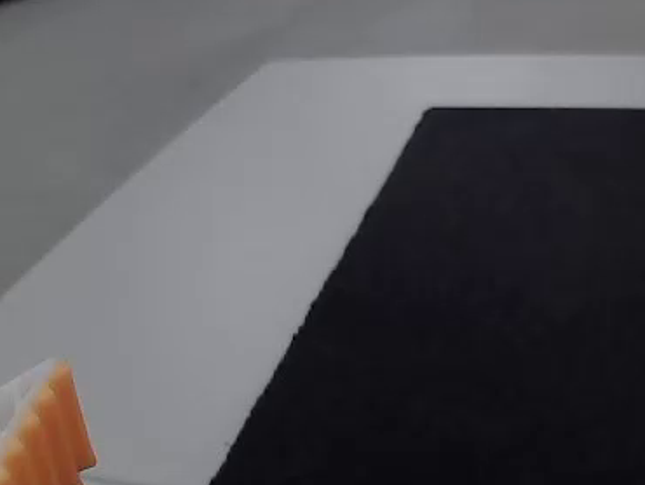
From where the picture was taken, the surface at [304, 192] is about 76 centimetres away.
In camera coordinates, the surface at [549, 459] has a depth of 43 centimetres.
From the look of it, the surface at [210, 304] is 61 centimetres from the camera.
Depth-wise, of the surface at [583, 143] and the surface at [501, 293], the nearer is the surface at [501, 293].
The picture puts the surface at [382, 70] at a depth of 106 centimetres.
